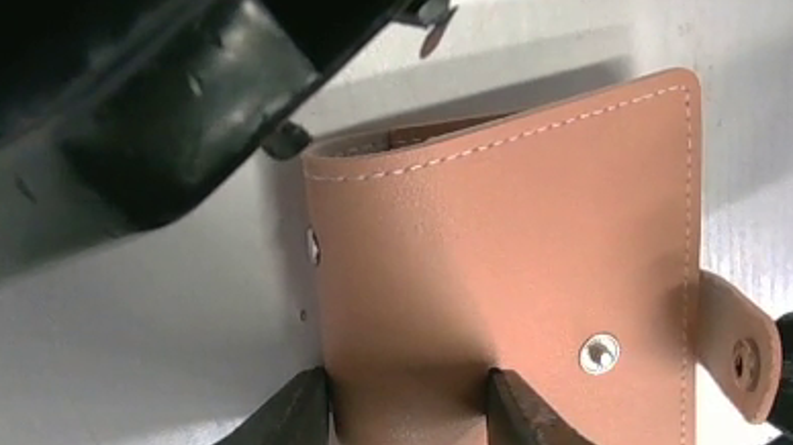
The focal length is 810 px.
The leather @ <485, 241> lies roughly 3.2cm from the fingertips.
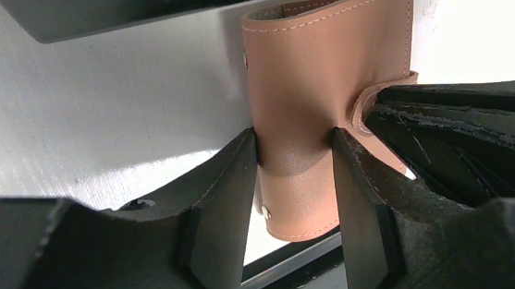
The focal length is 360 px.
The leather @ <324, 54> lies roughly 3.9cm from the fingertips.
